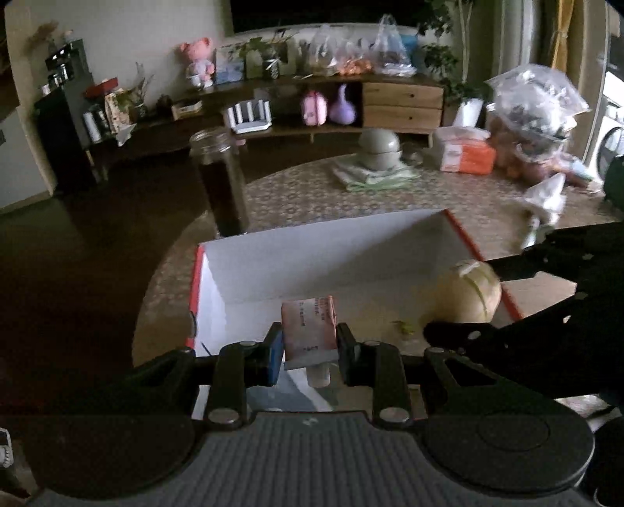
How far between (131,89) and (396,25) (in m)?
1.927

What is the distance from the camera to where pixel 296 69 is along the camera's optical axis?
5.238 feet

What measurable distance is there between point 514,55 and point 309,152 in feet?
4.962

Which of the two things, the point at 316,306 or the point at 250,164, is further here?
the point at 250,164

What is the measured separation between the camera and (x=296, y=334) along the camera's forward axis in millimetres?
144

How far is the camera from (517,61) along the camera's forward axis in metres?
1.123

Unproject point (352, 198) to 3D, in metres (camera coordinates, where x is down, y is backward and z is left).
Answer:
(-0.113, -0.523, -0.077)

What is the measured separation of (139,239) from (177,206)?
0.960 feet

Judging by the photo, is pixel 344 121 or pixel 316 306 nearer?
pixel 316 306

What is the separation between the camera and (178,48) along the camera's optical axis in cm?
148.3

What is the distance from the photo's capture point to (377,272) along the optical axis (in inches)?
14.29

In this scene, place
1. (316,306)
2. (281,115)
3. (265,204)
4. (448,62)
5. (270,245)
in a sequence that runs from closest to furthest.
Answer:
(316,306) → (270,245) → (265,204) → (448,62) → (281,115)

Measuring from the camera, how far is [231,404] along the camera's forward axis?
0.064 meters

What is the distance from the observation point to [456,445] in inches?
1.80

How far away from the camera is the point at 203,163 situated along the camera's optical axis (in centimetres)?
35.8

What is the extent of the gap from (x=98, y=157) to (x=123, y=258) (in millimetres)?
1110

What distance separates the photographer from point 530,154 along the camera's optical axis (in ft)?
1.655

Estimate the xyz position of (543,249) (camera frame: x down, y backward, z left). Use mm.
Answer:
(-8, -154, -161)

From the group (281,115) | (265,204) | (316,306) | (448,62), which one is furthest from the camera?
(281,115)

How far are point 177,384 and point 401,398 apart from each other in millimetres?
59

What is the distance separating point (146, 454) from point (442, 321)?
17.2 centimetres

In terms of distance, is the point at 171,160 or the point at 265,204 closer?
the point at 265,204

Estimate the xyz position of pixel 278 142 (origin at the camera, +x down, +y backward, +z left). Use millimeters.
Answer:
(-803, -1886, 216)
